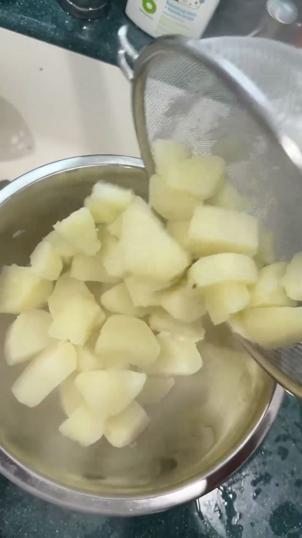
Operator: The boiled potato chunk near (150,246): how long? In mm, please.
Robot: 52 millimetres or so.
Operator: Could you estimate how far the boiled potato chunk near (150,246) is from the camera? In mm, please.
Robot: Somewhere near 441 millimetres.
